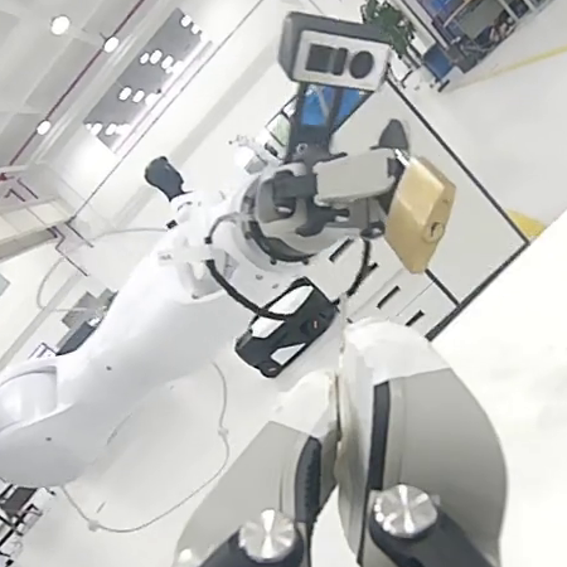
Do you know how wide the padlock at (420, 214) is?
=> 2.9cm
From where this photo was taken, how far away is the padlock at (420, 214)?
=> 27.3cm
What is the true length of the padlock at (420, 214), not its size in pixels?
=> 4.6cm
